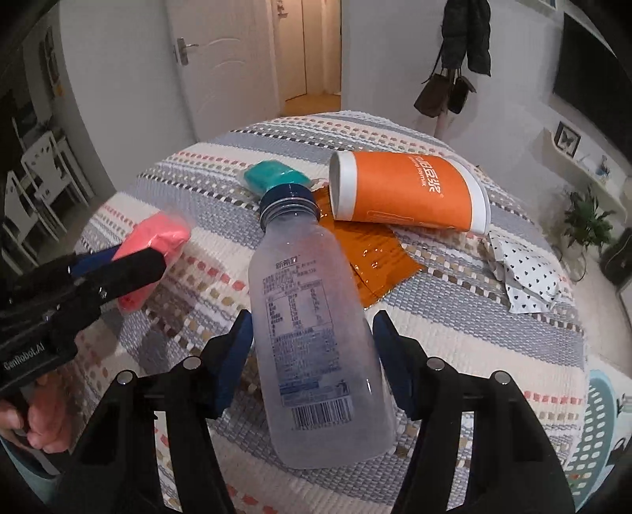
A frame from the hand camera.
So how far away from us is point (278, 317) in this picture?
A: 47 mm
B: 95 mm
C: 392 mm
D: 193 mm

B

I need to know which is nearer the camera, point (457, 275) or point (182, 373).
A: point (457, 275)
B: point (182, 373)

B

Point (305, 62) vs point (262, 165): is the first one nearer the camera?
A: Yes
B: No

B

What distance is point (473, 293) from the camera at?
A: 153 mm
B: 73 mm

A

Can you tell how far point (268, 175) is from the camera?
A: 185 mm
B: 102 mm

A

